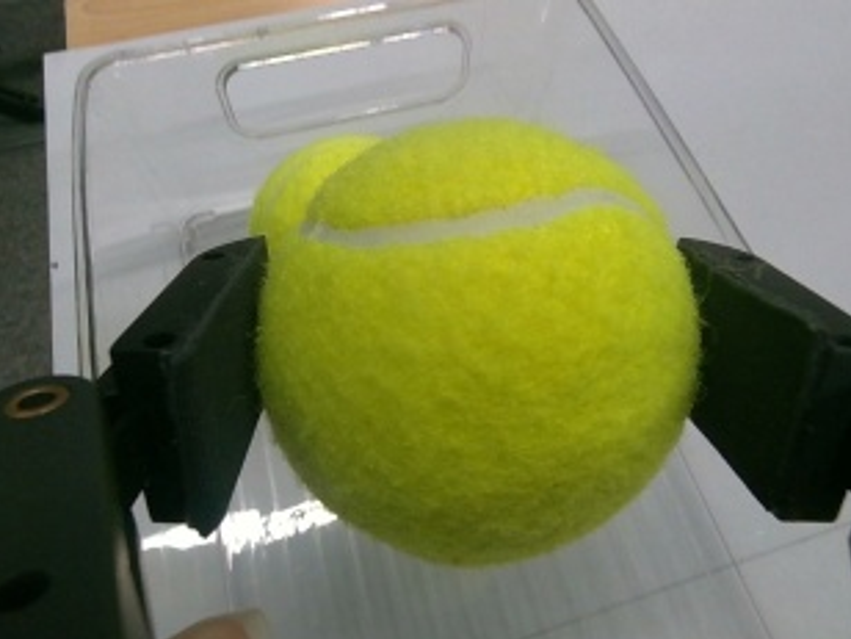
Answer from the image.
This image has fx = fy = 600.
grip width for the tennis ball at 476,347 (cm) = 7
